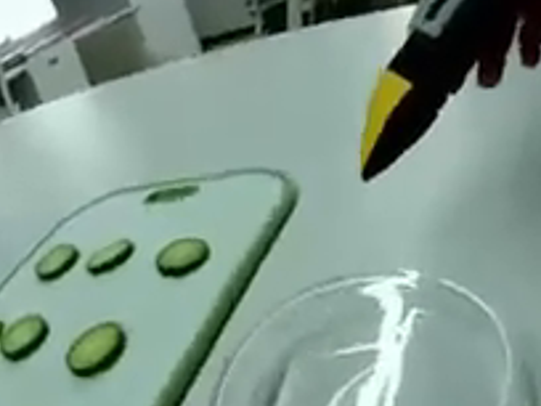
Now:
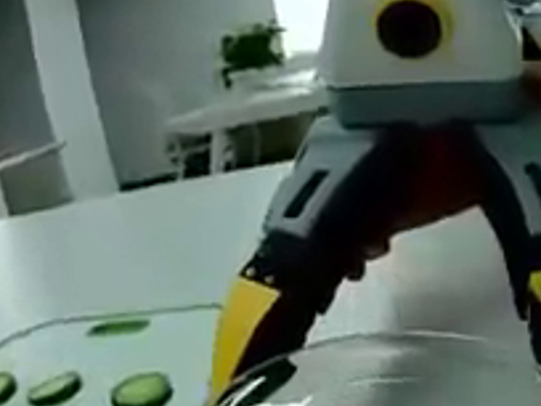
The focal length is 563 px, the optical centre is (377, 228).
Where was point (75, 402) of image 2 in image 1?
[126, 267]
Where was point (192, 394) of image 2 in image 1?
[225, 256]
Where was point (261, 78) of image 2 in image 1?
out of view
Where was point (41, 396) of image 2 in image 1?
[98, 264]
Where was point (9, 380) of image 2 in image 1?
[72, 251]
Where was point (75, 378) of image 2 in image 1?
[128, 245]
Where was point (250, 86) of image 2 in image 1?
out of view
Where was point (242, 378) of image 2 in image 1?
moved
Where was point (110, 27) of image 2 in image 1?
out of view
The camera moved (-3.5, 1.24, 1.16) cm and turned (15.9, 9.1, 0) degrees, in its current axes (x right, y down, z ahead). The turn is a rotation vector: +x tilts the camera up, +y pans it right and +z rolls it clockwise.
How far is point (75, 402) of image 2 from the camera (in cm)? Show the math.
Same point in image 1: (126, 267)
Lens distortion: too large to triangulate
Estimated depth ≈ 24.1 cm
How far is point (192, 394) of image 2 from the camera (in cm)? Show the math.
Same point in image 1: (225, 256)
Lens distortion: too large to triangulate
Estimated depth ≈ 23.8 cm
